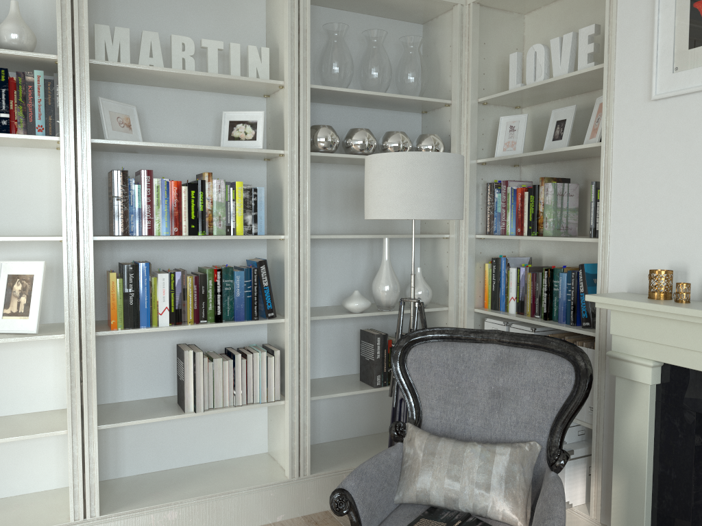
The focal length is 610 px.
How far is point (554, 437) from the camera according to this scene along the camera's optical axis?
85.2 inches

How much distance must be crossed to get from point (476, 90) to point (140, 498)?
2.64m

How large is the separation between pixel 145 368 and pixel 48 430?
552 millimetres

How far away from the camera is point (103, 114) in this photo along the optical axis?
8.55ft

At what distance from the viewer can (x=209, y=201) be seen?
2.81 m

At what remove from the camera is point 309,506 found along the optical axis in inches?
119

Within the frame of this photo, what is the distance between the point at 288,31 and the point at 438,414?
72.8 inches

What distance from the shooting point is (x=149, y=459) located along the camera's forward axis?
3.04m

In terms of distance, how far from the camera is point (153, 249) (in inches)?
118

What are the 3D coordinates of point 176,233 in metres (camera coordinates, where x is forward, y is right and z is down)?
(2.75, -0.79, -0.13)

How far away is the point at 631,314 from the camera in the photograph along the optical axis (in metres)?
2.20

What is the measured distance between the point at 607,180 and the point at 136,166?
2.14 meters

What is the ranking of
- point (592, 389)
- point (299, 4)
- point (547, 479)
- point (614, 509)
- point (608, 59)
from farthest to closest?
1. point (299, 4)
2. point (592, 389)
3. point (608, 59)
4. point (614, 509)
5. point (547, 479)

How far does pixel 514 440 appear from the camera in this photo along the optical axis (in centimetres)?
224

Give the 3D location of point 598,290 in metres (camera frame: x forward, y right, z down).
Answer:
(2.54, 1.03, 0.11)

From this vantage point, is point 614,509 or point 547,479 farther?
point 614,509

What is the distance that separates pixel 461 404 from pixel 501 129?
1.58 m

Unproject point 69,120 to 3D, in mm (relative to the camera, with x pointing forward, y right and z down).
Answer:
(2450, -1134, -573)

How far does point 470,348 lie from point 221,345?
4.50ft

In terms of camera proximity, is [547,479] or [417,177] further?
[417,177]

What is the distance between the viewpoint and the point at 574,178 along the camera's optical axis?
3.13 m

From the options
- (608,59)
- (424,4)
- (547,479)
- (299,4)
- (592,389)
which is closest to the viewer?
(547,479)

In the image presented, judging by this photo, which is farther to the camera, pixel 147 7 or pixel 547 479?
pixel 147 7
